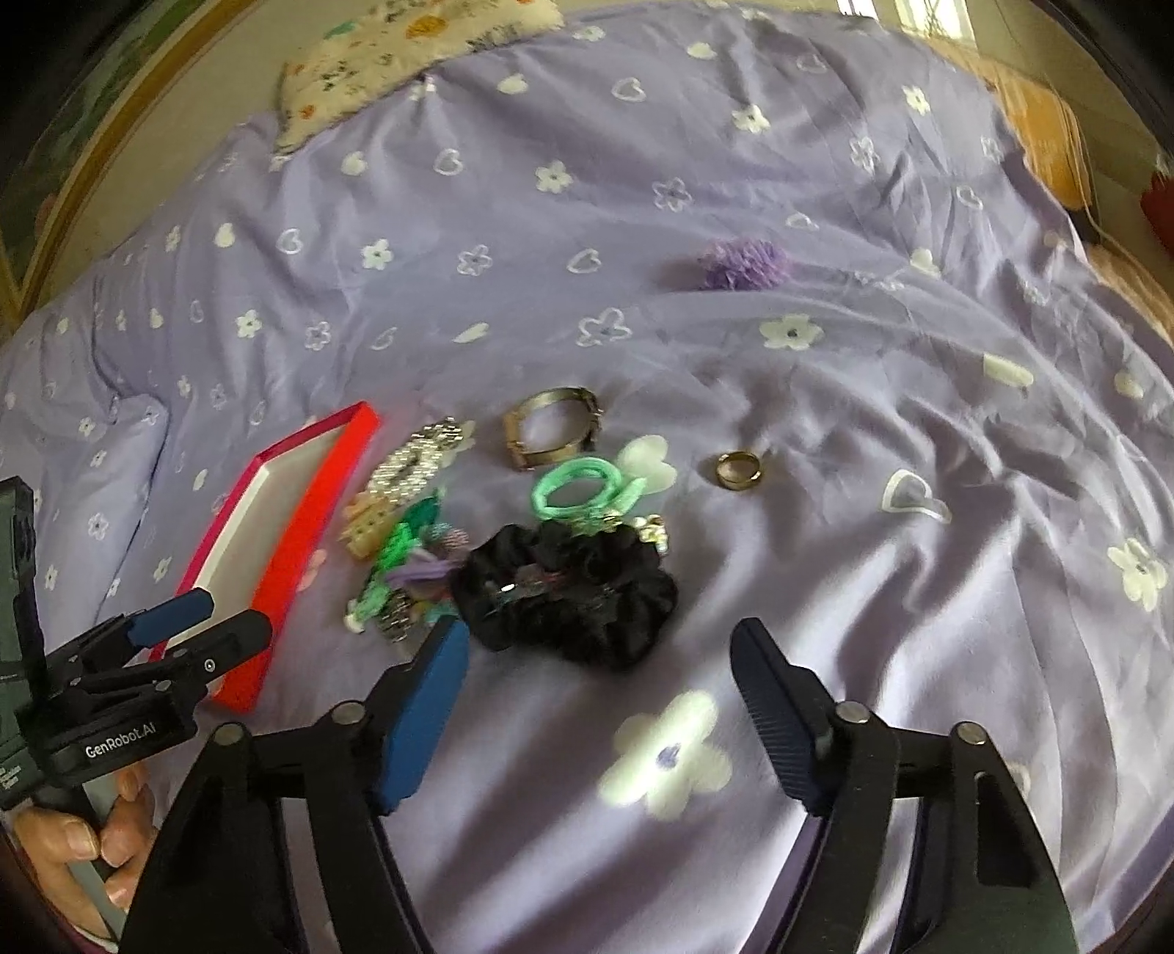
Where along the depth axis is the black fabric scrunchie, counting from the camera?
Roughly 17.0 centimeters from the viewpoint.

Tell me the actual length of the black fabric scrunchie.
Maybe 9.1 centimeters.

